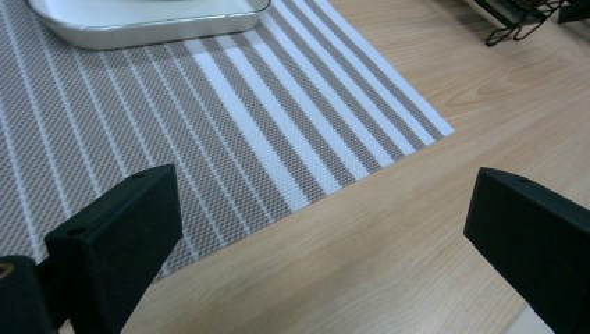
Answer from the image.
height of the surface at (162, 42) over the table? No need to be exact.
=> Its height is 0cm.
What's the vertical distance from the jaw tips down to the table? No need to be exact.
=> The tips are 4cm up.
